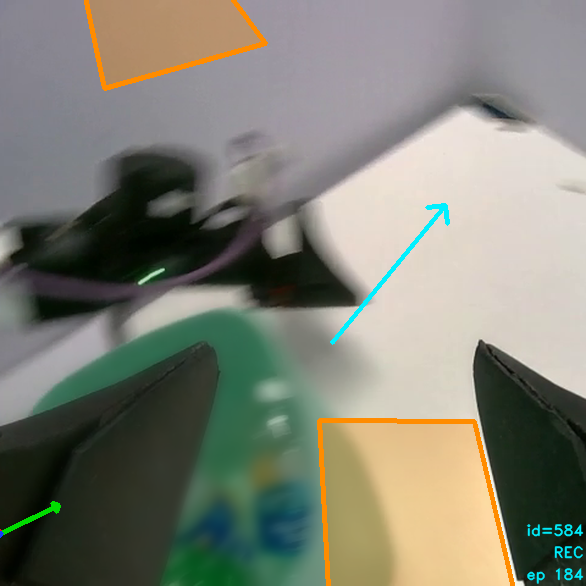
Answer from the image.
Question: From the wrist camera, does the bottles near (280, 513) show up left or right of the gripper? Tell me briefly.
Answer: Left.

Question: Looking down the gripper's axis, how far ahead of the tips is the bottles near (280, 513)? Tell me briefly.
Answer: Around 36 millimetres to go.

